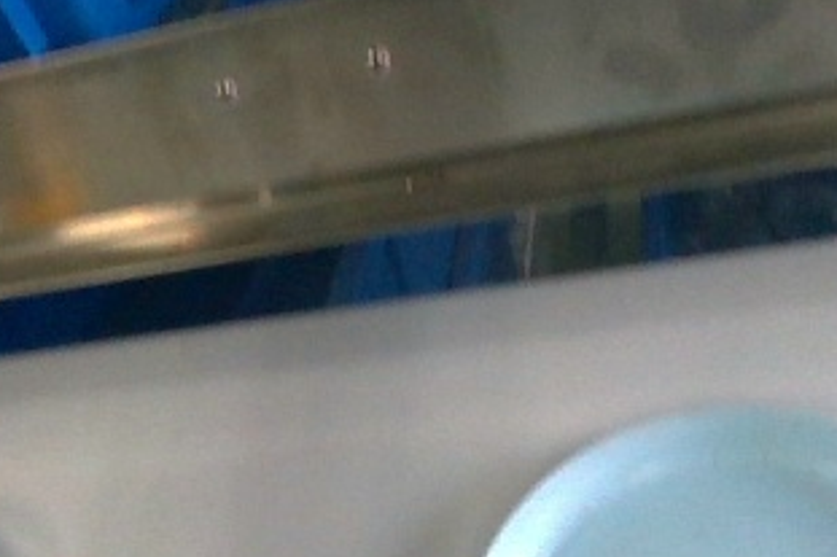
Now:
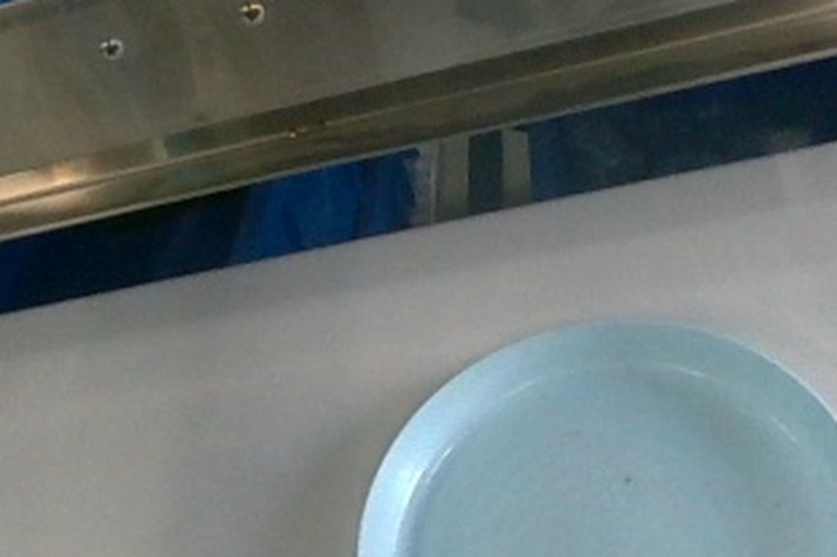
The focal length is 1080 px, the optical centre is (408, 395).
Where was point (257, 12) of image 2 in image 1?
[382, 60]
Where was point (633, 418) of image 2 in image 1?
[767, 517]
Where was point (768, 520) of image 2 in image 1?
out of view
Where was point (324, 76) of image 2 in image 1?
[450, 130]
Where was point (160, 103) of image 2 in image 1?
[273, 150]
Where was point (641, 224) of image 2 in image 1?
[781, 295]
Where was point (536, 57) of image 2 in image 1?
[685, 120]
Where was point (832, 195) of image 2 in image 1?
out of view
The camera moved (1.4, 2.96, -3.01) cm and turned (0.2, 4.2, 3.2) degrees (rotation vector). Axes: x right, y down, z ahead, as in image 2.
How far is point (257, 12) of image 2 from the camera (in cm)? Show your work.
Same point in image 1: (382, 60)
Lens distortion: small
With the camera's turn undone = (382, 60) rotated by (-0.2, -4.2, -3.2) degrees = (284, 67)
Disparity in y = 67 - 12 = 55 px
Pixels from centre = 67 - 395 = -328 px
Depth = (focal length × move down - pixels from centre × move ahead) / disparity = (1080 × 2.96 - (-328) × (-3.01)) / 55 = (3196.8 - 987.28) / 55 = 2209.52 / 55 = 40.2 cm
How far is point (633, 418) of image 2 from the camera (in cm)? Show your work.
Same point in image 1: (767, 517)
Lens distortion: small
With the camera's turn undone = (767, 517) rotated by (-0.2, -4.2, -3.2) degrees = (687, 501)
Disparity in y = 501 - 418 = 83 px
Pixels from centre = 501 - 395 = 106 px
Depth = (focal length × move down - pixels from centre × move ahead) / disparity = (1080 × 2.96 - 106 × (-3.01)) / 83 = (3196.8 - (-319.06)) / 83 = 3515.86 / 83 = 42.4 cm
